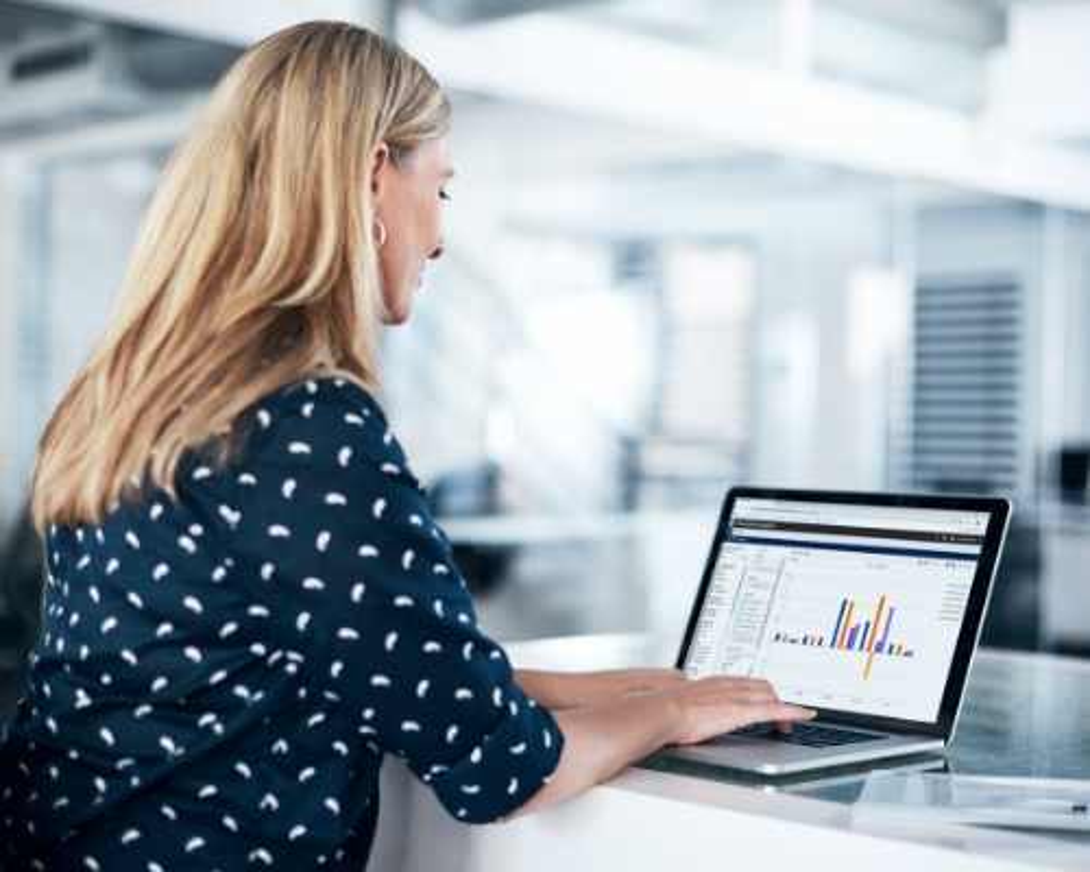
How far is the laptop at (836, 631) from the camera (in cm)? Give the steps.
Edge pixels: (683, 631), (982, 631)
Real size ~ 27.4 cm
Size in pixels = 982 - 683 = 299 px
Focal length ~ 2480 px
Distance from the camera = focal length * real size / size in pixels = 2480 * 27.4 / 299 = 227.3 cm
